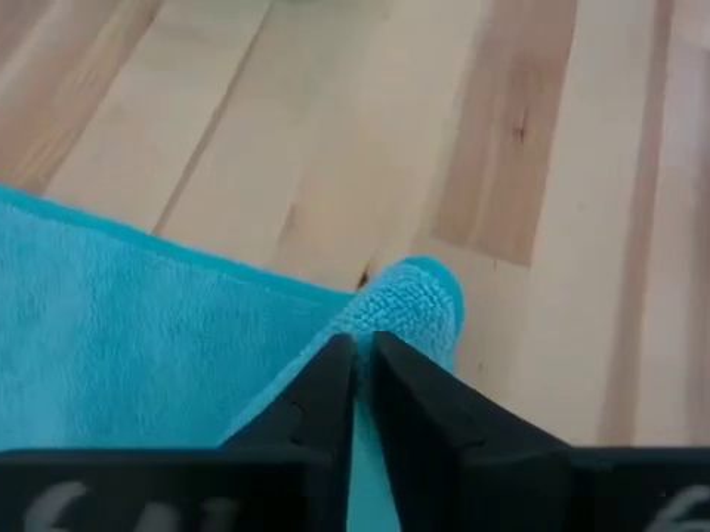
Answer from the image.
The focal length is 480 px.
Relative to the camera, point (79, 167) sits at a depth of 0.170 meters.
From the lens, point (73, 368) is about 0.144 meters away.
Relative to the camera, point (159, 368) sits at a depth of 0.148 meters.
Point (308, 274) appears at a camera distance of 0.169 meters.
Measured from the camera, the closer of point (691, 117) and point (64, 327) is point (64, 327).
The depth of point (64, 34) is 0.190 meters.
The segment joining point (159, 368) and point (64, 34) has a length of 0.149 meters.
